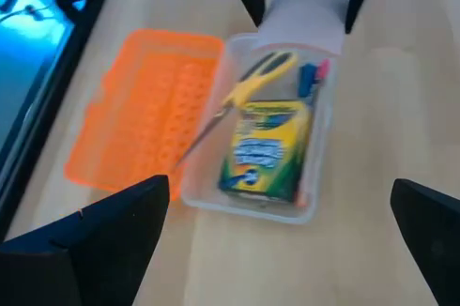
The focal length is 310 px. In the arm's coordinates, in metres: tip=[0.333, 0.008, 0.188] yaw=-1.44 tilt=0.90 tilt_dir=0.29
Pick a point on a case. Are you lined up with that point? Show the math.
Case: pixel (309, 213)
Going straight down, the gripper lands at: (309, 269)
Error right in the picture ≈ 0.006 m
Error up in the picture ≈ 0.050 m
Picture right, in the arm's axes = (cos(yaw), sin(yaw)) = (cos(-1.44), sin(-1.44)) = (0.130, -0.991)
Picture up, in the arm's axes = (-sin(yaw), cos(yaw)) = (0.991, 0.130)
Move = error right × picture right + error up × picture up = 0.006 × (0.130, -0.991) + 0.050 × (0.991, 0.130) = (0.050, 0.001) m
Goal = tip + move = (0.333, 0.008) + (0.050, 0.001) = (0.383, 0.009) m
Length of the move = √(0.050² + 0.001²) = 0.050 m
Lined up (within 0.02 m)? 0.050 ≥ 0.02, so no
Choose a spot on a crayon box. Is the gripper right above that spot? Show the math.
Crayon box: pixel (265, 147)
Going straight down, the gripper lands at: (309, 269)
Error right in the picture ≈ -0.030 m
Error up in the picture ≈ 0.104 m
Picture right, in the arm's axes = (cos(yaw), sin(yaw)) = (cos(-1.44), sin(-1.44)) = (0.130, -0.991)
Picture up, in the arm's axes = (-sin(yaw), cos(yaw)) = (0.991, 0.130)
Move = error right × picture right + error up × picture up = -0.030 × (0.130, -0.991) + 0.104 × (0.991, 0.130) = (0.099, 0.043) m
Goal = tip + move = (0.333, 0.008) + (0.099, 0.043) = (0.432, 0.051) m
Length of the move = √(0.099² + 0.043²) = 0.108 m
Lined up (within 0.02 m)? 0.108 ≥ 0.02, so no
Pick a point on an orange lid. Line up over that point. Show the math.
Orange lid: pixel (148, 109)
Going straight down, the gripper lands at: (309, 269)
Error right in the picture ≈ -0.183 m
Error up in the picture ≈ 0.194 m
Picture right, in the arm's axes = (cos(yaw), sin(yaw)) = (cos(-1.44), sin(-1.44)) = (0.130, -0.991)
Picture up, in the arm's axes = (-sin(yaw), cos(yaw)) = (0.991, 0.130)
Move = error right × picture right + error up × picture up = -0.183 × (0.130, -0.991) + 0.194 × (0.991, 0.130) = (0.168, 0.207) m
Goal = tip + move = (0.333, 0.008) + (0.168, 0.207) = (0.501, 0.215) m
Length of the move = √(0.168² + 0.207²) = 0.267 m
Lined up before moving (within 0.02 m)? 0.267 ≥ 0.02, so no
